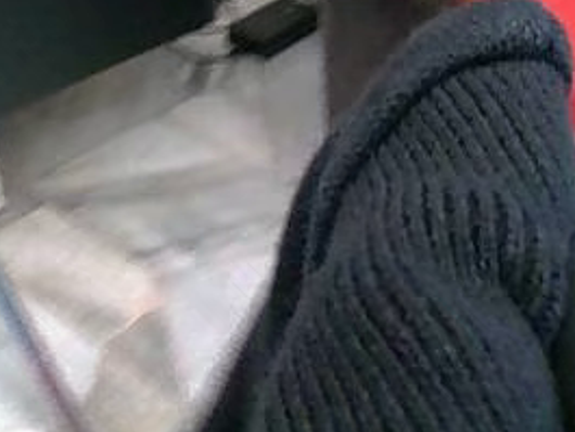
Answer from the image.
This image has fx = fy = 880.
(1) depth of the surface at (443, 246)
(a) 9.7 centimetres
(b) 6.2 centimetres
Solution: b
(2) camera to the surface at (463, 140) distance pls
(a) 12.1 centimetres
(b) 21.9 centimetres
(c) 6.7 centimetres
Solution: c
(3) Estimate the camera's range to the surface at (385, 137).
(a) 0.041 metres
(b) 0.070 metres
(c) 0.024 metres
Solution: b
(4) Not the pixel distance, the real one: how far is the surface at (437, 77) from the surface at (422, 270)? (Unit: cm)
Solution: 1.9 centimetres.
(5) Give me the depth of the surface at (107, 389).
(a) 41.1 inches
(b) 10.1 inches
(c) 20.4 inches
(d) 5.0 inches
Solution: a
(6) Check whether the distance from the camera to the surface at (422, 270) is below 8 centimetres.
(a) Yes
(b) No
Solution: a
